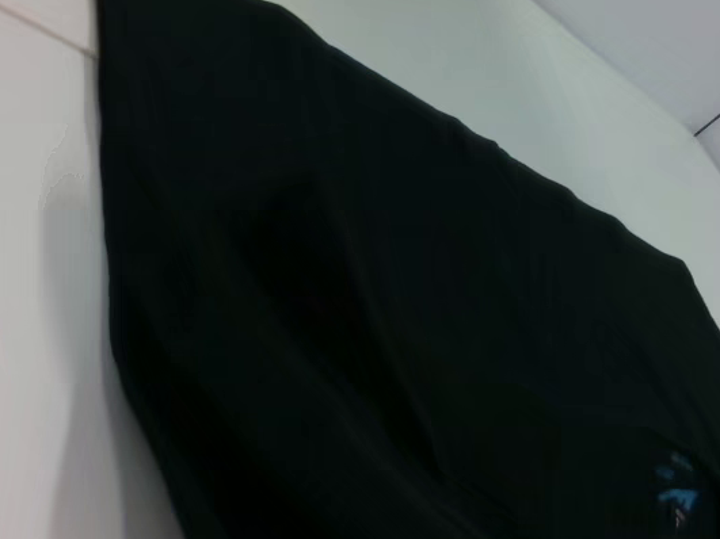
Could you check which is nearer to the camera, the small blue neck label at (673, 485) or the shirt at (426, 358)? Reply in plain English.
The nearer one is the shirt.
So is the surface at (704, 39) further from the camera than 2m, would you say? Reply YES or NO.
NO
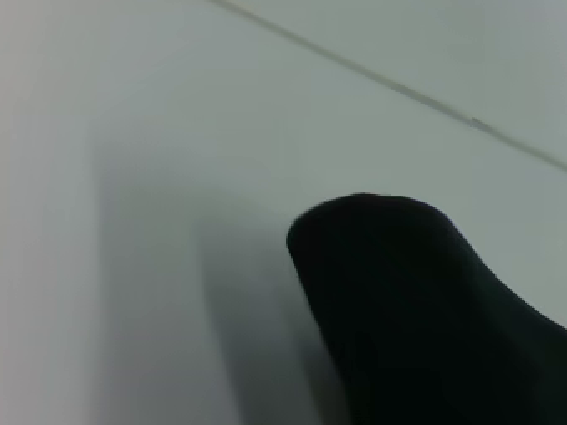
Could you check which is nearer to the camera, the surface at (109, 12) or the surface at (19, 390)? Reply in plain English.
The nearer one is the surface at (19, 390).
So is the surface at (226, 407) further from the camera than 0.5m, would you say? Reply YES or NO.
NO
